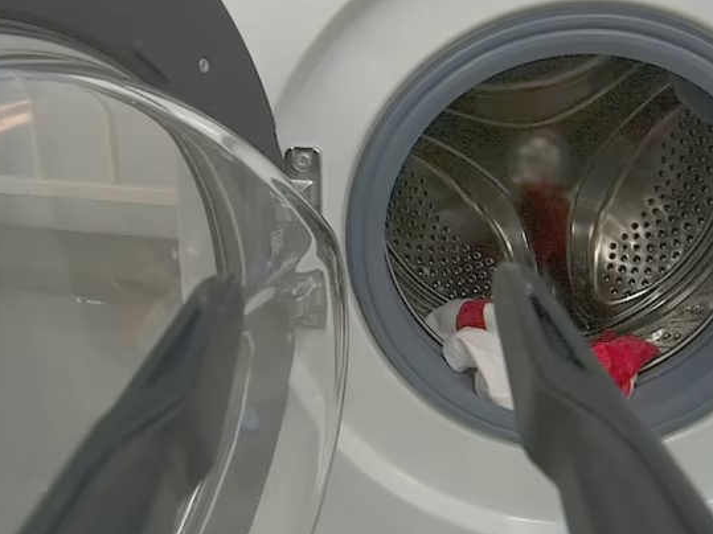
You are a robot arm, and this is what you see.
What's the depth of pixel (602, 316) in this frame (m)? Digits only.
0.81
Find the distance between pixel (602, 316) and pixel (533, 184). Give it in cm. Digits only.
19
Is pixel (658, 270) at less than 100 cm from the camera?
yes
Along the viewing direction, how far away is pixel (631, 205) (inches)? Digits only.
29
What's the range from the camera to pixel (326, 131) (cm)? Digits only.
44
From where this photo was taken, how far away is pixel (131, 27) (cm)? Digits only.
25
